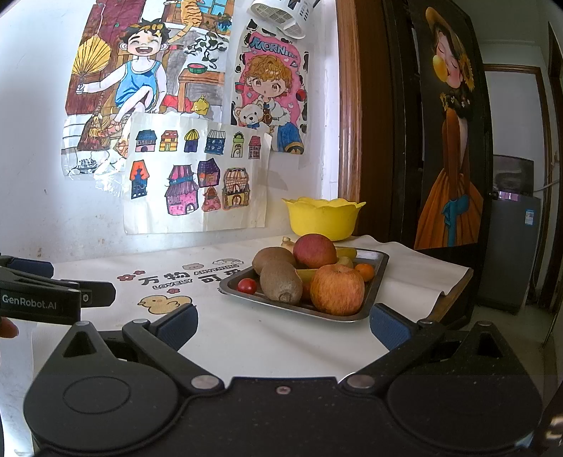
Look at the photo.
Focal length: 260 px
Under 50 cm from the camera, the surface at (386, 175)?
nope

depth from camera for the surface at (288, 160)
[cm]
Measured from the camera, the surface at (288, 160) is 73 cm away.

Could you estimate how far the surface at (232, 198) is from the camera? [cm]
Relative to the camera, the surface at (232, 198) sits at a depth of 63 cm.

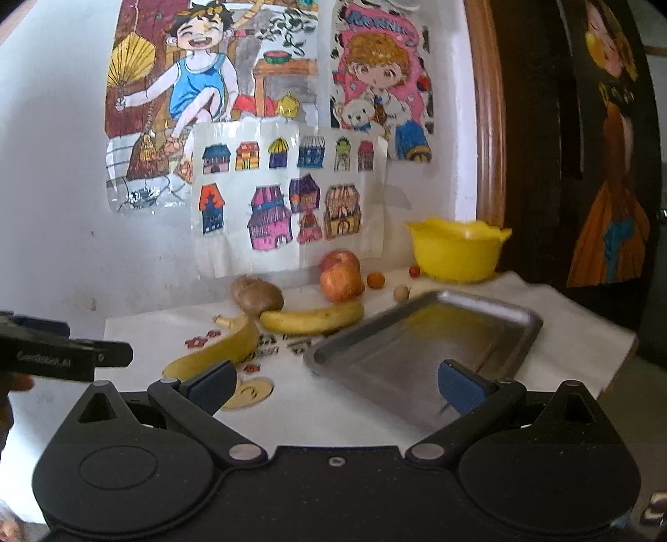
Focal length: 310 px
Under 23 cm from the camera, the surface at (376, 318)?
nope

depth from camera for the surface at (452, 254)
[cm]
Measured from the camera, the surface at (452, 254) is 51 cm away.

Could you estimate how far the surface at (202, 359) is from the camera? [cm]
Relative to the camera, the surface at (202, 359) sits at a depth of 29 cm.

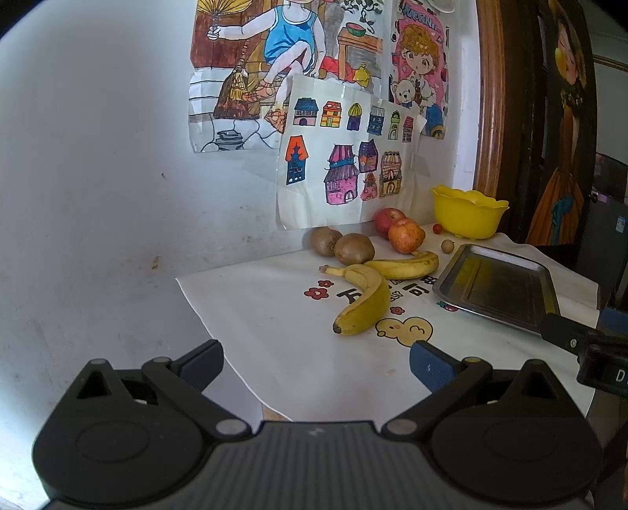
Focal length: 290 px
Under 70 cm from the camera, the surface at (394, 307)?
yep

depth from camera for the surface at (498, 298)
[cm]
Measured from the camera, the surface at (498, 298) is 38 cm away.

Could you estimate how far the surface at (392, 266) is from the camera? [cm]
Relative to the camera, the surface at (392, 266) sits at a depth of 41 cm.

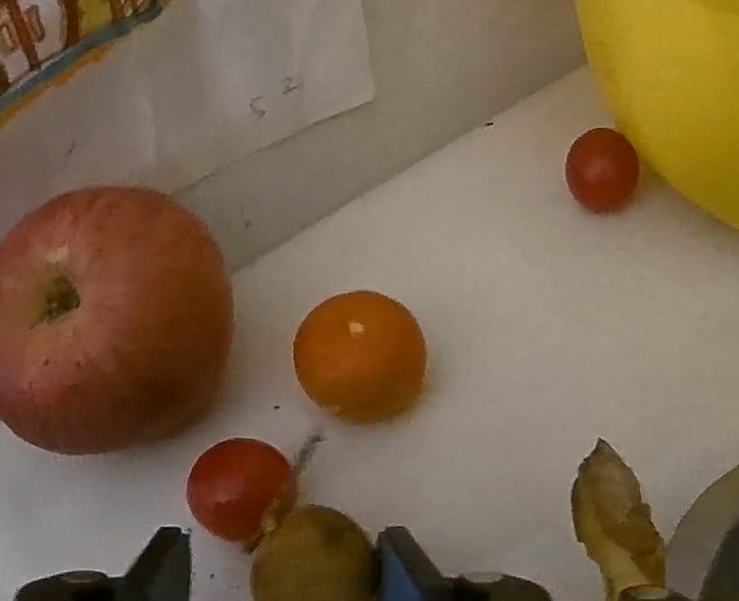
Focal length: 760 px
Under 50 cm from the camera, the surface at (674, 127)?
yep

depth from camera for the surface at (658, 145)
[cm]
Measured from the camera, the surface at (658, 145) is 20 cm away.

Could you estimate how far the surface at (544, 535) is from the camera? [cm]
Relative to the camera, the surface at (544, 535) sits at a depth of 16 cm.

